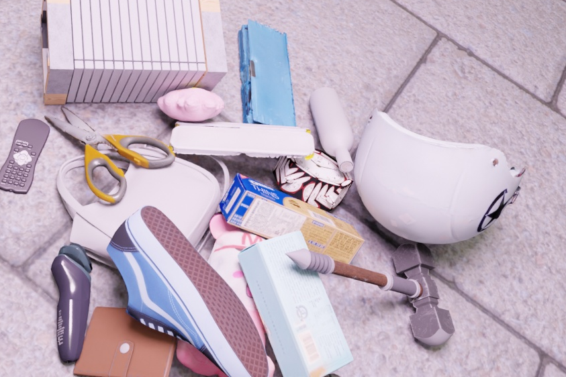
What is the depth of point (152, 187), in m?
0.812
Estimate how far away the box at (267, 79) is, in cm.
106.0
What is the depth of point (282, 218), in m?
0.832
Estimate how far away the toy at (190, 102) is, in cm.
92.1
